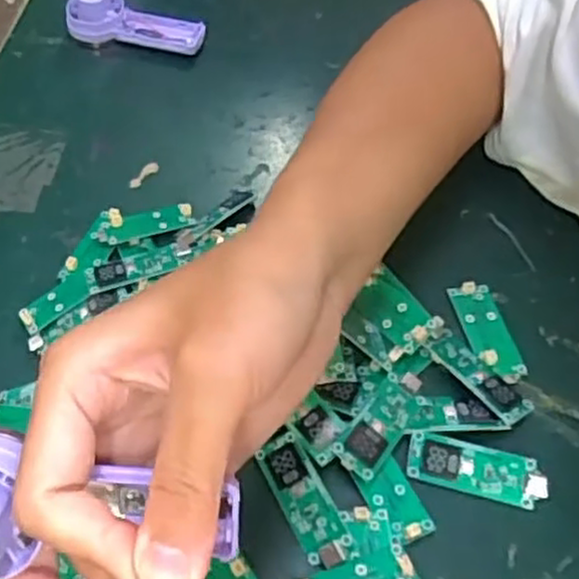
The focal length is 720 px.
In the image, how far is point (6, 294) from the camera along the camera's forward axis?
34.4 cm

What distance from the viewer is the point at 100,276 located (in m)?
0.336

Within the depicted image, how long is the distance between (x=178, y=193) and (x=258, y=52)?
0.134m

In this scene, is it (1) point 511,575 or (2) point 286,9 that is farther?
(2) point 286,9

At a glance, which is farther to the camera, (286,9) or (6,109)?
(286,9)

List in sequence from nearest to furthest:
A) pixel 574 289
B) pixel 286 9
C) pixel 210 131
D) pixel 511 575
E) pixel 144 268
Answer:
pixel 511 575
pixel 144 268
pixel 574 289
pixel 210 131
pixel 286 9

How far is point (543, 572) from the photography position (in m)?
0.305

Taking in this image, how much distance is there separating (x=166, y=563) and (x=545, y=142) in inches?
10.82

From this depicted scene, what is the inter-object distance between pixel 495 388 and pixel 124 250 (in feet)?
0.596

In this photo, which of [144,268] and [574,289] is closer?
[144,268]

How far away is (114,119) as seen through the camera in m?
0.416

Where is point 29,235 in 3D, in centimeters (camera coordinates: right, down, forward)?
(-13.8, -2.9, 36.6)

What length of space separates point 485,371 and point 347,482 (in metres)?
0.081

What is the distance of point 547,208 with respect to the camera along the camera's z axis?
0.399 meters

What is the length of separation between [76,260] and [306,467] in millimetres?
149

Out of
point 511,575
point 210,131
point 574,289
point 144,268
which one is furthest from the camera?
point 210,131

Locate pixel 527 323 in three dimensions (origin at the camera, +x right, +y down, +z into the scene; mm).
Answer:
(108, 14, 366)

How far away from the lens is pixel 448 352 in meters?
0.343

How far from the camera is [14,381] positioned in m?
0.318

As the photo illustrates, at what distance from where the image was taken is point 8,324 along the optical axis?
1.102ft

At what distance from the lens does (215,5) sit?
0.486 meters

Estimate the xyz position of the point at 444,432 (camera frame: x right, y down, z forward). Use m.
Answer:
(0.061, 0.057, 0.323)

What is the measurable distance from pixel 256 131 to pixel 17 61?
167 mm
